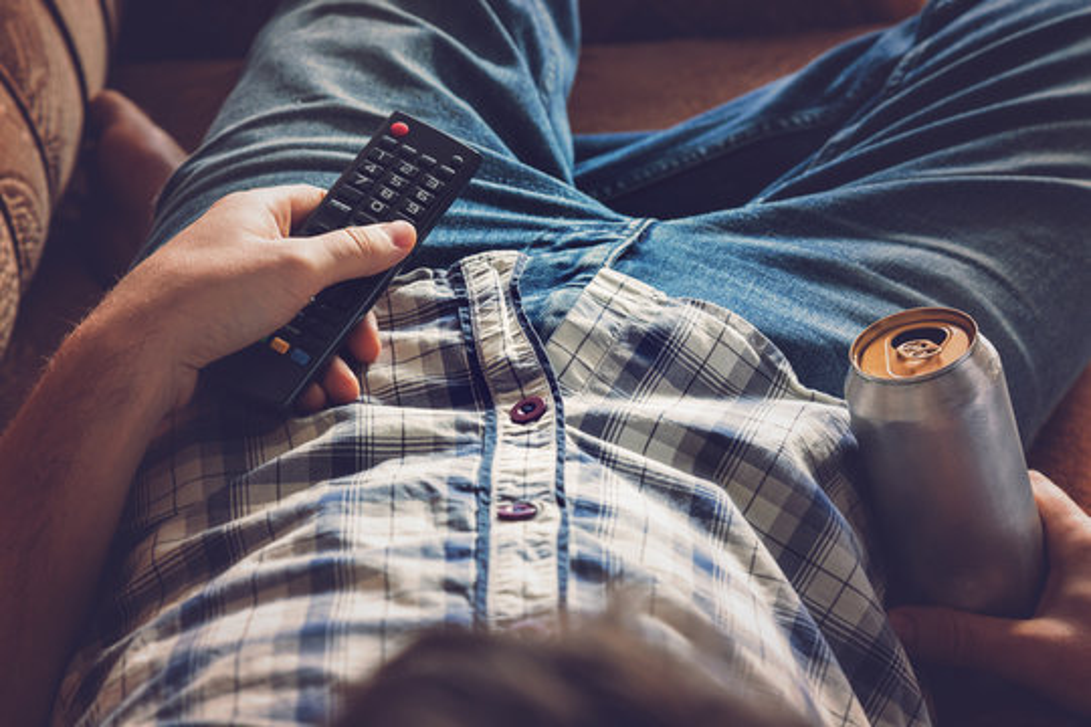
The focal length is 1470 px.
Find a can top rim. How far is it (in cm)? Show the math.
Location: (912, 324)
Endpoints: (849, 360), (976, 326)
Span in the image = √((976 - 849)² + (360 - 326)²) = 131 px
Real span ≈ 5.4 cm
Depth = focal length · real span / span in the image = 1470 · 5.4 / 131 = 60.6 cm
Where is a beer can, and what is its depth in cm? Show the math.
Location: (946, 461)
Endpoints: (902, 312), (986, 610)
Span in the image = √((986 - 902)² + (610 - 312)²) = 310 px
Real span ≈ 12.7 cm
Depth = focal length · real span / span in the image = 1470 · 12.7 / 310 = 60.2 cm
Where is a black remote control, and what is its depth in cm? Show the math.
Location: (356, 198)
Endpoints: (251, 400), (437, 130)
Span in the image = √((437 - 251)² + (400 - 130)²) = 328 px
Real span ≈ 15.7 cm
Depth = focal length · real span / span in the image = 1470 · 15.7 / 328 = 70.4 cm
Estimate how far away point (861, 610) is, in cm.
61.1
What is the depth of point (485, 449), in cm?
61.9
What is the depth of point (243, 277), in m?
0.636
